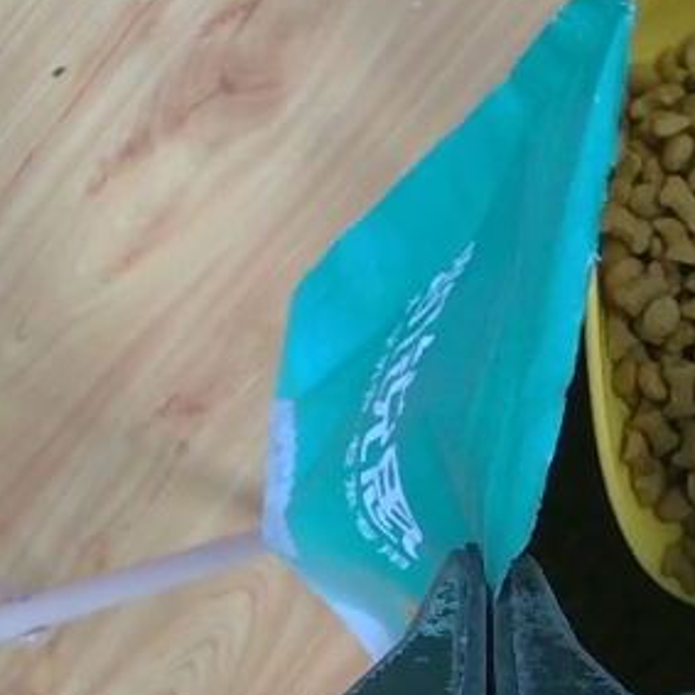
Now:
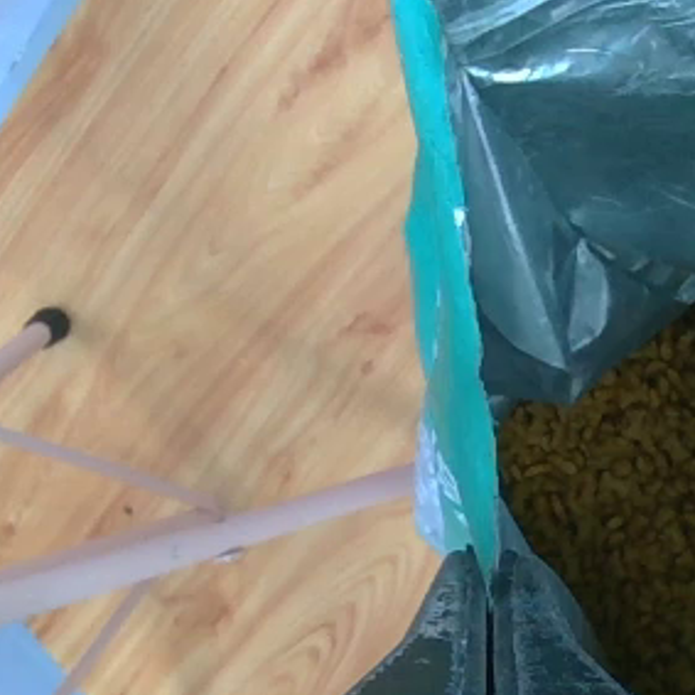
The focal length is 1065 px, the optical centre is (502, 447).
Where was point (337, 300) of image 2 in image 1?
[150, 382]
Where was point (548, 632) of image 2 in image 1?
on the gripper
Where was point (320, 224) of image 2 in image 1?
[131, 307]
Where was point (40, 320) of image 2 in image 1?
out of view
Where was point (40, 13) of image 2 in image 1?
out of view
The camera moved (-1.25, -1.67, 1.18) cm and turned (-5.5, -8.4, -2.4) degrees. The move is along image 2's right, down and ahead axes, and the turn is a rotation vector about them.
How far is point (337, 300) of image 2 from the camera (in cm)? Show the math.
Same point in image 1: (150, 382)
Lens distortion: small
With the camera's turn undone = (150, 382) rotated by (5.5, 8.4, 2.4) degrees = (319, 271)
Parallax in y = 271 - 300 = -29 px
Pixels from centre = 271 - 447 = -176 px
Depth = (focal length * move down - pixels from centre * move ahead) / parallax = (1065 * (-1.67) - (-176) * 1.18) / (-29) = (-1778.55 - (-207.68)) / (-29) = -1570.87 / (-29) = 54.2 cm
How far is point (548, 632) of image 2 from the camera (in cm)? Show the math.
Same point in image 1: it moves with the camera, so can't triangulate
Depth by eye ≈ 11.1 cm
